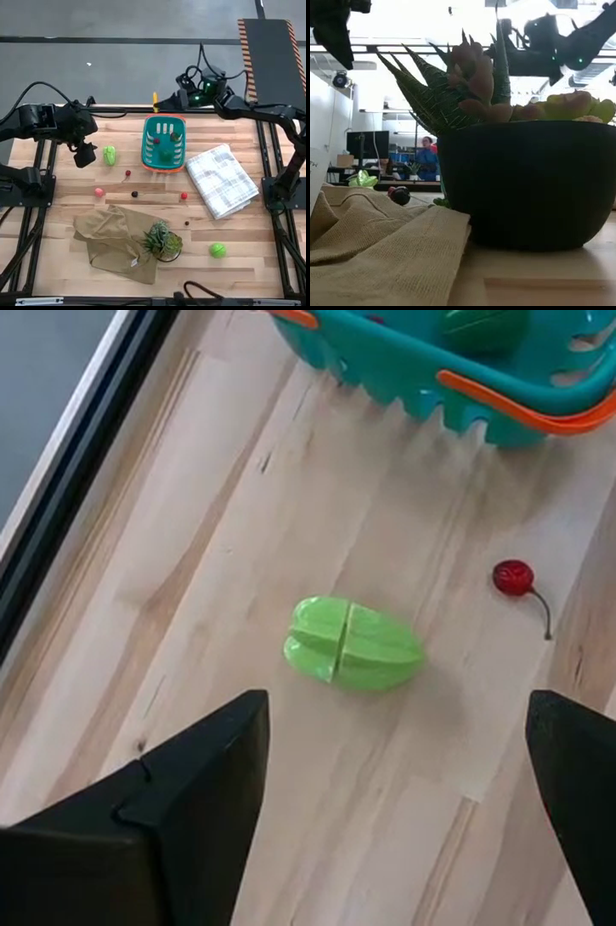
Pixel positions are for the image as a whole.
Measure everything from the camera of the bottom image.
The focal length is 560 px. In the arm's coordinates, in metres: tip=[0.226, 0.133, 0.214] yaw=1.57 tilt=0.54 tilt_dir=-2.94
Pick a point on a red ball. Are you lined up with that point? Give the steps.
Red ball: pixel (510, 579)
Spot straight below the gripper: (422, 721)
Offset right in the image: about 0.055 m
Offset up in the image: about 0.083 m
Image right, in the arm's axes = (cos(yaw), sin(yaw)) = (cos(1.57), sin(1.57)) = (0.001, 1.000)
Image up, in the arm's axes = (-sin(yaw), cos(yaw)) = (-1.000, 0.001)
Move = offset right * image right + offset up * image up = 0.055 * (0.001, 1.000) + 0.083 * (-1.000, 0.001) = (-0.083, 0.055) m
Target = tip + move = (0.226, 0.133) + (-0.083, 0.055) = (0.143, 0.188) m
Distance to move = sqrt((-0.083)^2 + 0.055^2) = 0.100 m
Lined up (within 0.02 m)? 0.100 >= 0.02, so no
